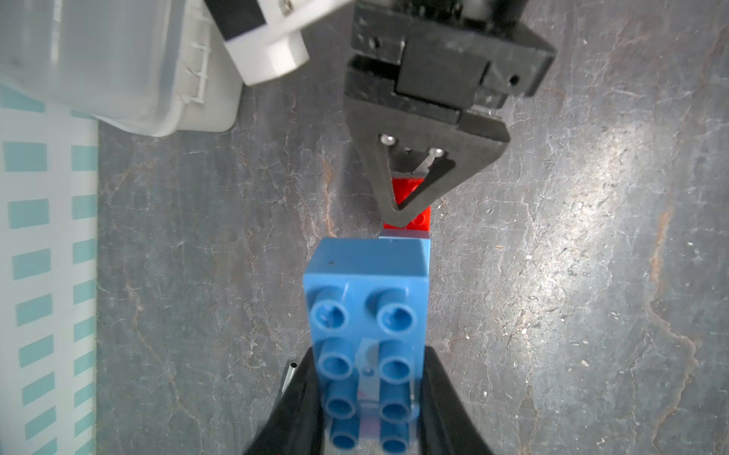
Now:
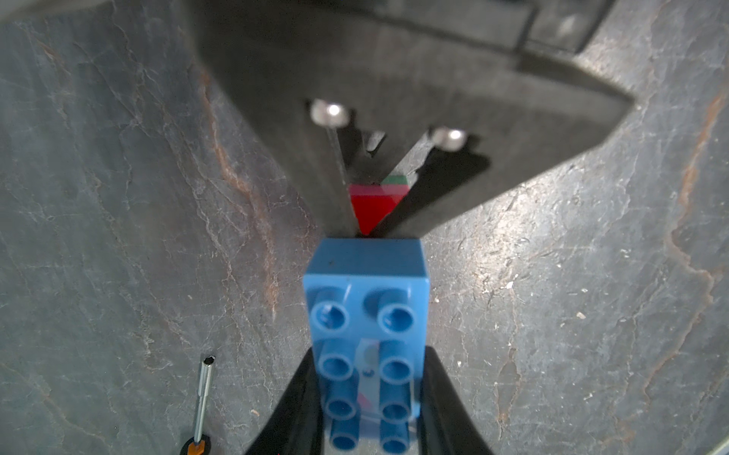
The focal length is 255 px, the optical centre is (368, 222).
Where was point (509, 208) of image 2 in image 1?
[521, 273]
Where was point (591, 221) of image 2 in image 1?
[584, 288]
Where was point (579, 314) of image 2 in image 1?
[583, 362]
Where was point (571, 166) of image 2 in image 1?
[564, 248]
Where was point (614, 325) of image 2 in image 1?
[614, 375]
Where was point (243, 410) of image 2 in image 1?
hidden
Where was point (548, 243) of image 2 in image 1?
[552, 301]
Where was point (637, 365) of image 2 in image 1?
[642, 416]
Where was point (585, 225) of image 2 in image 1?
[580, 291]
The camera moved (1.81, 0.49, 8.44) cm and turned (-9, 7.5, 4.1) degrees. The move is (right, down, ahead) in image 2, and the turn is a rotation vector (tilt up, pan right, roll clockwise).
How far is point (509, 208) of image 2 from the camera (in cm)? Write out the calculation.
Same point in image 1: (521, 273)
Lens distortion: small
With the camera's turn undone = (521, 273) rotated by (9, -7.5, -4.1) degrees = (478, 221)
Shift in x = 478 − 509 = -31 px
Pixels from centre = 478 − 368 = 110 px
Depth = (focal length × move right − pixels from centre × move ahead) / shift = (255 × 1.81 − 110 × 8.44) / (-31) = (461.55 − 928.4) / (-31) = -466.85 / (-31) = 15.1 cm
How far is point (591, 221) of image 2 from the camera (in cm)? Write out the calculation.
Same point in image 1: (584, 288)
Lens distortion: small
With the camera's turn undone = (584, 288) rotated by (9, -7.5, -4.1) degrees = (531, 230)
Shift in x = 531 − 591 = -60 px
Pixels from centre = 531 − 368 = 163 px
Depth = (focal length × move right − pixels from centre × move ahead) / shift = (255 × 1.81 − 163 × 8.44) / (-60) = (461.55 − 1375.72) / (-60) = -914.17 / (-60) = 15.2 cm
